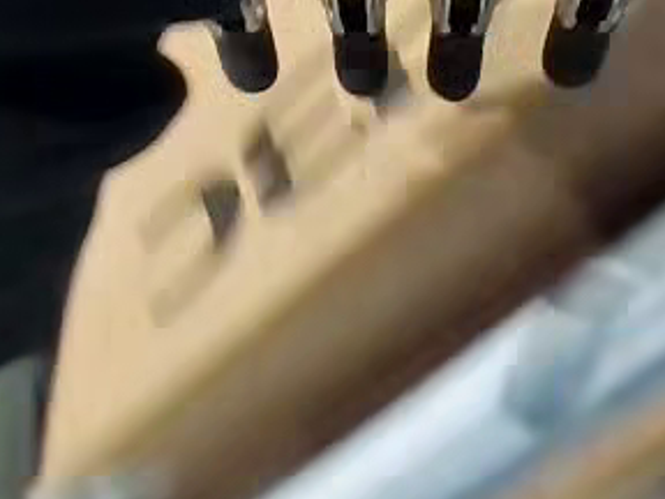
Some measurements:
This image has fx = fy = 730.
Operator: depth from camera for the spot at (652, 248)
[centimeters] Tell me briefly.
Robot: The camera sees the spot at (652, 248) at a depth of 18.2 cm.
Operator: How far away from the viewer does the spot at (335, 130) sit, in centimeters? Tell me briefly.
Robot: Relative to the camera, the spot at (335, 130) sits at a depth of 21.3 cm.
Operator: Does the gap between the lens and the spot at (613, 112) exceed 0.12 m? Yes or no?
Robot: Yes
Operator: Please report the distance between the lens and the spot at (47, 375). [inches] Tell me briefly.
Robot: The estimated depth of the spot at (47, 375) from the camera is 5.5 in.
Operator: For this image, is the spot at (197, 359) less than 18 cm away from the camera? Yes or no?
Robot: No
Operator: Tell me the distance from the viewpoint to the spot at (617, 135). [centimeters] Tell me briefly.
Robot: The estimated depth of the spot at (617, 135) from the camera is 20.2 cm.
